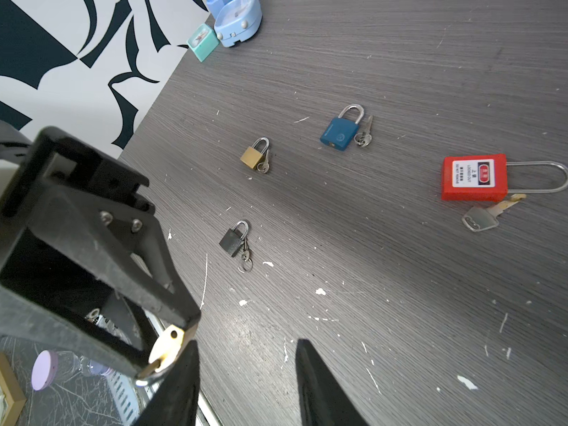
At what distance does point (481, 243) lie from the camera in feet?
0.84

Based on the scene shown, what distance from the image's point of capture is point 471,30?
0.33 meters

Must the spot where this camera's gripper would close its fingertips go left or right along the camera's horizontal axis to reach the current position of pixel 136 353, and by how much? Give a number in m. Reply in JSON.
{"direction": "left", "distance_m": 0.050}

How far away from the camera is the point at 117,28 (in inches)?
20.24

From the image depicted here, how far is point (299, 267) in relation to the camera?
0.31 meters

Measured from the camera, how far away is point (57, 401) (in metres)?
0.37

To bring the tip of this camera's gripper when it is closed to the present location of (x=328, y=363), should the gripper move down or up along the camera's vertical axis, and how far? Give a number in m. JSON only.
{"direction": "down", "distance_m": 0.100}

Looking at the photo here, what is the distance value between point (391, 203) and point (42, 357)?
1.606 feet

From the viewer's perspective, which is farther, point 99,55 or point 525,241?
point 99,55

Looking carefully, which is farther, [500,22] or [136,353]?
[500,22]

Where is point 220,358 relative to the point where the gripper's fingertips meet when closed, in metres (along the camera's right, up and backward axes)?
(-0.069, -0.128, -0.211)

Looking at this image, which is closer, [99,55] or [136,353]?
[136,353]

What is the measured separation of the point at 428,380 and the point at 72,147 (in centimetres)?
31.6

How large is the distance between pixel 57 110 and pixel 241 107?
44.6 cm

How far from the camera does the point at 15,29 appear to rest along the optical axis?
0.39 m

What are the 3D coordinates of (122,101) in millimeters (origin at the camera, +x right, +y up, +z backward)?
(-431, 279, -580)

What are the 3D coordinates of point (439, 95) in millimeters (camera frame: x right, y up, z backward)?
(183, 132, -319)

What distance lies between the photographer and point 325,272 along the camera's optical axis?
296mm

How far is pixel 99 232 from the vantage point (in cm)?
9.3

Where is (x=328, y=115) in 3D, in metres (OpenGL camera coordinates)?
(0.062, 0.134, -0.368)

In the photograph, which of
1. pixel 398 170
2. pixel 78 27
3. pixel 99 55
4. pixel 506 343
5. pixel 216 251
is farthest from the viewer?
pixel 99 55

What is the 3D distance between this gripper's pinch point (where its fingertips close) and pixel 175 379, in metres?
0.03

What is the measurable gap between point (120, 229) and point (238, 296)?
9.17 inches

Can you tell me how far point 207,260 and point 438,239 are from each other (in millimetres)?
295

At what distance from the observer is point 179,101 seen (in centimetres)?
53.5

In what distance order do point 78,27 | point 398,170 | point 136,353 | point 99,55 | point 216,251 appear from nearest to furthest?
point 136,353 < point 398,170 < point 216,251 < point 78,27 < point 99,55

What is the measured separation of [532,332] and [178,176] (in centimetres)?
49.6
